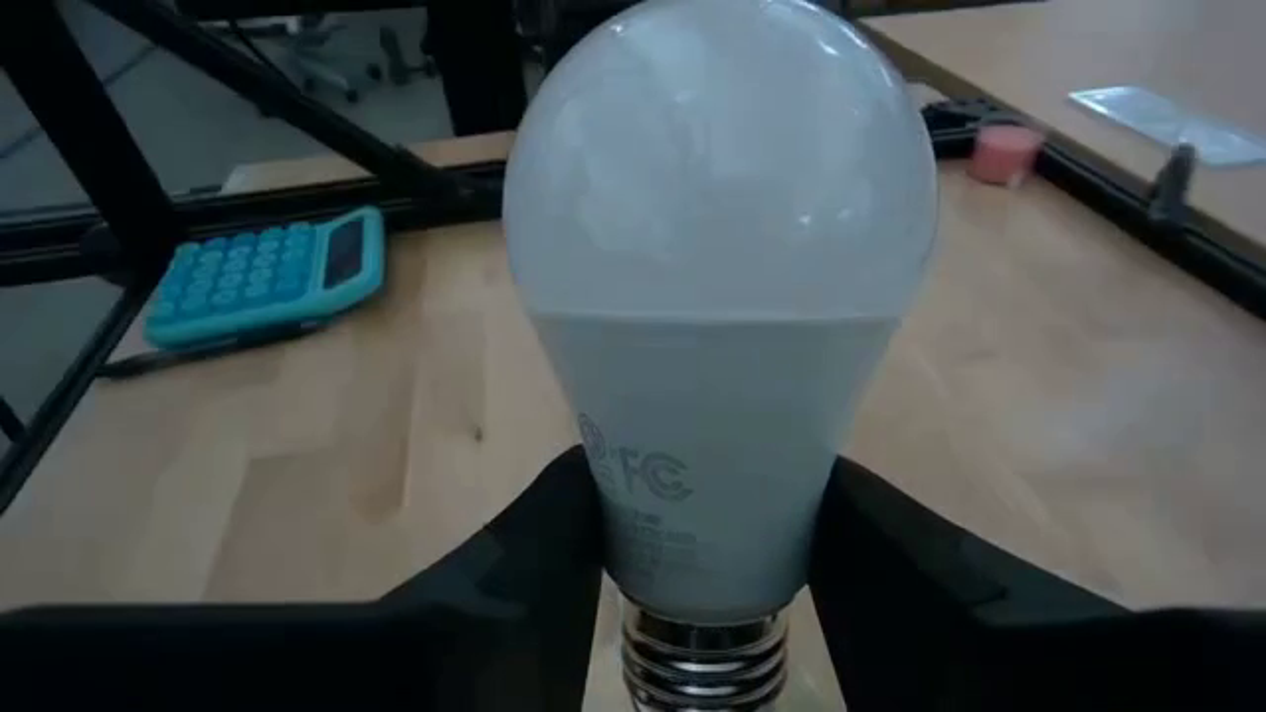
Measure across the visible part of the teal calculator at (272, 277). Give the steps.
True size ≈ 14.8 cm
Edges: (153, 302), (382, 255)
Apparent size = √((382 − 153)² + (302 − 255)²) = 234 px
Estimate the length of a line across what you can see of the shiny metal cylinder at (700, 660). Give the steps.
True size ≈ 2.4 cm
Edges: (621, 655), (783, 666)
Apparent size = √((783 − 621)² + (666 − 655)²) = 162 px
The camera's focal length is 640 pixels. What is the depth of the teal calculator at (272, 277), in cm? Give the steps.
Depth = focal length × true size / apparent size = 640 × 14.8 / 234 = 40.5 cm
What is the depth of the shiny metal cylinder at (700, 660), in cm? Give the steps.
Depth = focal length × true size / apparent size = 640 × 2.4 / 162 = 9.5 cm
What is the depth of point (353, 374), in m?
0.392
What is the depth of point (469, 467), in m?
0.335
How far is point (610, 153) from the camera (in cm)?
6.8
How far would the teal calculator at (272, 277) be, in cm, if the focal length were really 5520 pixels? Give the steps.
Depth = focal length × true size / apparent size = 5520 × 14.8 / 234 = 349.1 cm
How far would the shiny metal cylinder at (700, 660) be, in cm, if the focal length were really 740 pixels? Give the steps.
Depth = focal length × true size / apparent size = 740 × 2.4 / 162 = 11.0 cm
